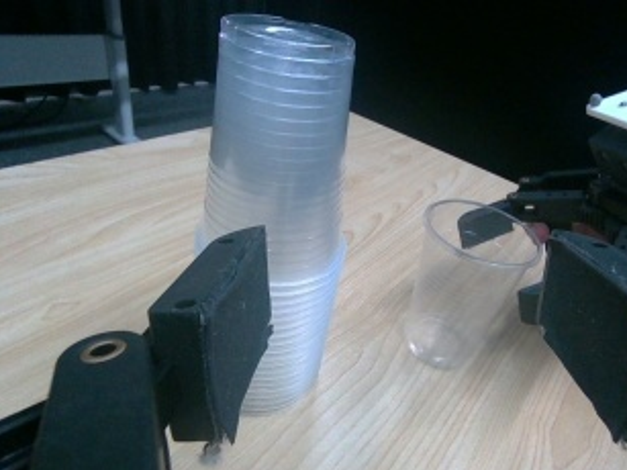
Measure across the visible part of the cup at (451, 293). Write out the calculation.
Actual size ≈ 10.8 cm
Opposite edges: (419, 357), (496, 208)
Apparent size = √((496 - 419)² + (357 - 208)²) = 168 px
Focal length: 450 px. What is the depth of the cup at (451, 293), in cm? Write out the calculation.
Distance = focal length · actual size / apparent size = 450 · 10.8 / 168 = 28.9 cm
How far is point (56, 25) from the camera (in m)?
1.632
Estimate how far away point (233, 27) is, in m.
0.155
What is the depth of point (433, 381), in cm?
27.9
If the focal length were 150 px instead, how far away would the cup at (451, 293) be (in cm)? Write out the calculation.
Distance = focal length · actual size / apparent size = 150 · 10.8 / 168 = 9.6 cm
